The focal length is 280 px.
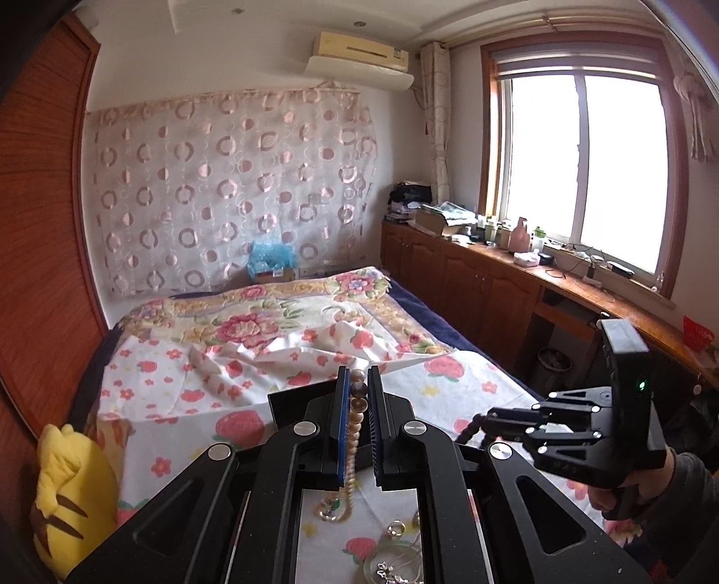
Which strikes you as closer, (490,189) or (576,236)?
(576,236)

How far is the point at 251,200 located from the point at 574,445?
212.5cm

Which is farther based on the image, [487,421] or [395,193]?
[395,193]

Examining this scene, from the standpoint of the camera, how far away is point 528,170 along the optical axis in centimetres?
155.1

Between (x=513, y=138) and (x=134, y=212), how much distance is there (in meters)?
2.824

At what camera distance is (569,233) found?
139.0 cm

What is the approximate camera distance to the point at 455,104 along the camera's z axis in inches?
68.60

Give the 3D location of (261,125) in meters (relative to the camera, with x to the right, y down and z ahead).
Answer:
(-0.699, -1.296, 1.588)

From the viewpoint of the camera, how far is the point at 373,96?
5.952ft

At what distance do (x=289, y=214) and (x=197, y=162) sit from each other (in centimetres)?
83.1

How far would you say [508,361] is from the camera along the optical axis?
4.651 ft

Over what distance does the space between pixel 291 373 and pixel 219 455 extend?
2.743ft

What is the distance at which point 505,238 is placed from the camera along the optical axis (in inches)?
63.55

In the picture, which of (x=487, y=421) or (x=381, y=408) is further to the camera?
(x=487, y=421)

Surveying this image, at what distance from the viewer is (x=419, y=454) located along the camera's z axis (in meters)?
0.072

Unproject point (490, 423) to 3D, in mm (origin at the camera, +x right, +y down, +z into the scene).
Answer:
(118, 106, 213)

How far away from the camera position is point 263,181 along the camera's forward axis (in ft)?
5.893
